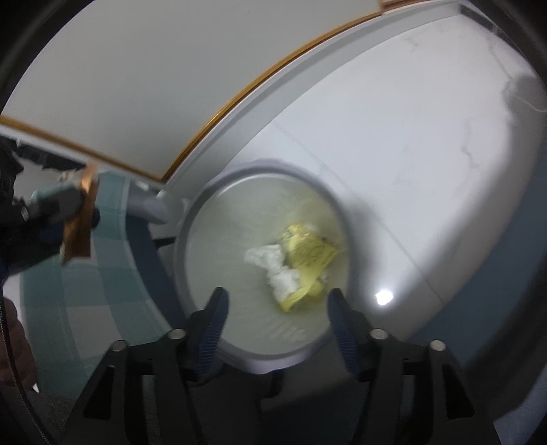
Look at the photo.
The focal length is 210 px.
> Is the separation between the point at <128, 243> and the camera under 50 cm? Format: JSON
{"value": true}
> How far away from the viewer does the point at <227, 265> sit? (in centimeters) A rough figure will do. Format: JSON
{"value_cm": 30}
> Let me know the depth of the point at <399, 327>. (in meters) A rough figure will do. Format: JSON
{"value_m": 0.32}
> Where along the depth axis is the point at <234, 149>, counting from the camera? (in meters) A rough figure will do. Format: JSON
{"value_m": 0.49}
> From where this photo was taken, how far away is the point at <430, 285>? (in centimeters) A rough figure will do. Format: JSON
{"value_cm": 30}
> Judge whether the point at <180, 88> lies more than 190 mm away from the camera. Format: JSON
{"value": true}
